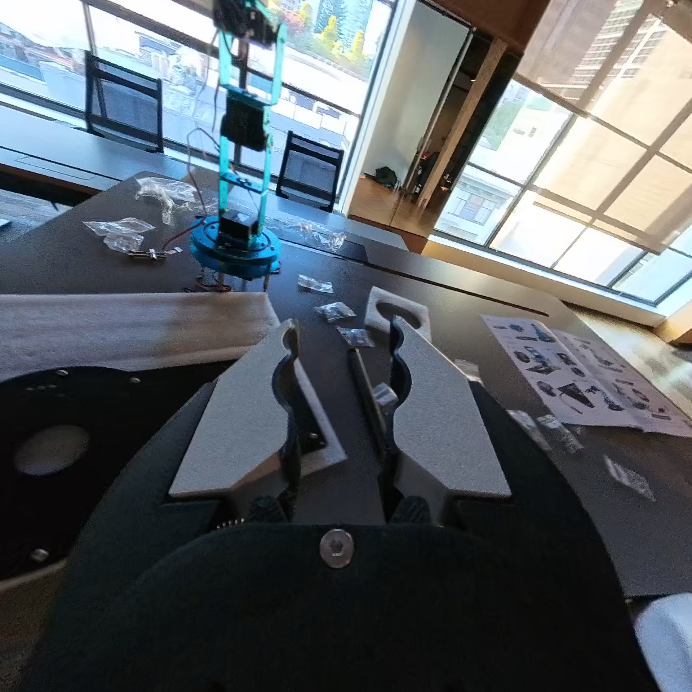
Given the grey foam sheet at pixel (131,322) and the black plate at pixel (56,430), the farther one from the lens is the grey foam sheet.
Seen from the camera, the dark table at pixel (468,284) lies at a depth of 789 millimetres.
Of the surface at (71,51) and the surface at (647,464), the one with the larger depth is the surface at (71,51).
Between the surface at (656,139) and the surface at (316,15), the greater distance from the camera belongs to the surface at (656,139).
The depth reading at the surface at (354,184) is 2830 millimetres.
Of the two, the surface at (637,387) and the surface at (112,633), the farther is the surface at (637,387).
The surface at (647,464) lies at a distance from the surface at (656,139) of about 4917 millimetres.
